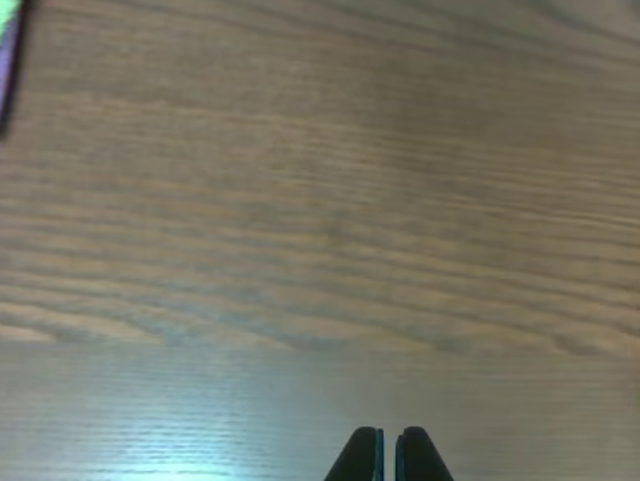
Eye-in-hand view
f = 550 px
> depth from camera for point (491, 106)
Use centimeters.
35.4
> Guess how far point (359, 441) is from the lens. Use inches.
3.3
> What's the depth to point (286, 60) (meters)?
0.353
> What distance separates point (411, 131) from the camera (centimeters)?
35.1
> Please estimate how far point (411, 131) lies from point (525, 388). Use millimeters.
180
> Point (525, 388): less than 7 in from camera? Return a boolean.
false
